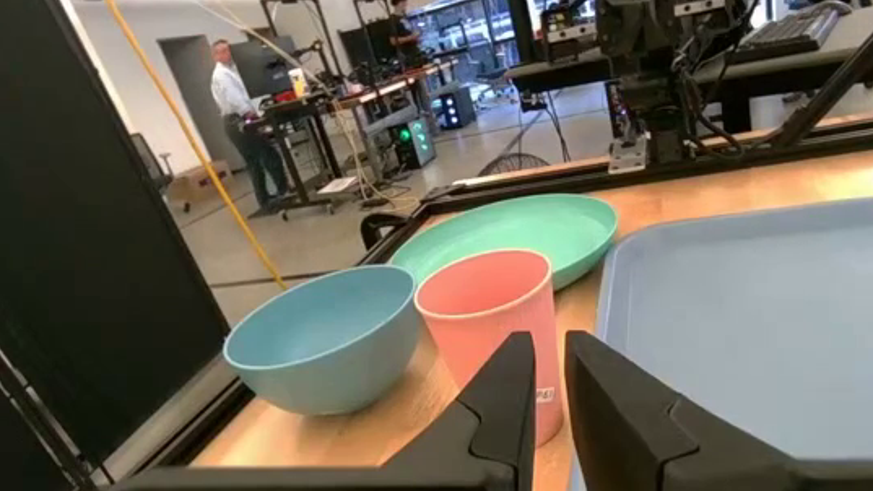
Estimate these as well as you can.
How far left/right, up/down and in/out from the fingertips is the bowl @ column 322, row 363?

left 12.3 cm, then down 12.6 cm, then forward 19.9 cm

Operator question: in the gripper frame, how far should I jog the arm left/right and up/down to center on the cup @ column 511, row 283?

left 0.1 cm, then down 7.6 cm

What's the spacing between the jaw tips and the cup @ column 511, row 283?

22.6 cm

